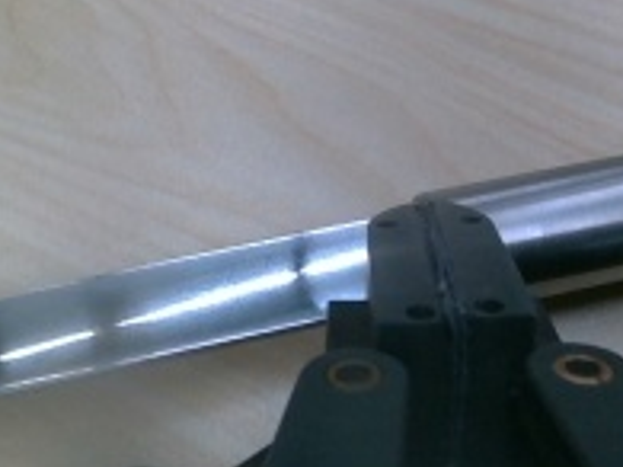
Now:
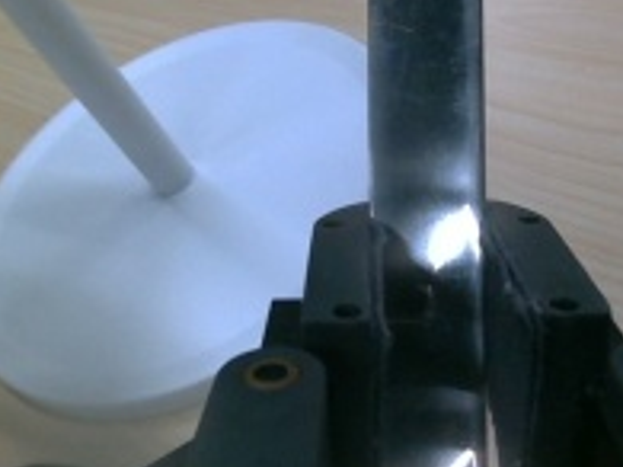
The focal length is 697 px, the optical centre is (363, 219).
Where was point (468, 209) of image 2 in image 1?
moved
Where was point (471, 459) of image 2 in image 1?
moved
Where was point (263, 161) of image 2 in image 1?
out of view
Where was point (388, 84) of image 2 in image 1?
moved
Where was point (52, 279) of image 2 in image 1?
out of view
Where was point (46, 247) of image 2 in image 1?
out of view
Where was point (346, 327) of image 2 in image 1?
on the gripper
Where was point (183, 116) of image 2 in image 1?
out of view
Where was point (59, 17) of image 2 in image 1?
out of view
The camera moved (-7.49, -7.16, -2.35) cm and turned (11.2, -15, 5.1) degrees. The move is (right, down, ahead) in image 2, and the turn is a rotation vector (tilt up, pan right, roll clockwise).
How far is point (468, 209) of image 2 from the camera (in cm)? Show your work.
Same point in image 1: it moved, so can't triangulate
Depth by eye ≈ 8.9 cm
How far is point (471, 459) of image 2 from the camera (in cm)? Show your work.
Same point in image 1: it moved, so can't triangulate
Depth by eye ≈ 9.0 cm
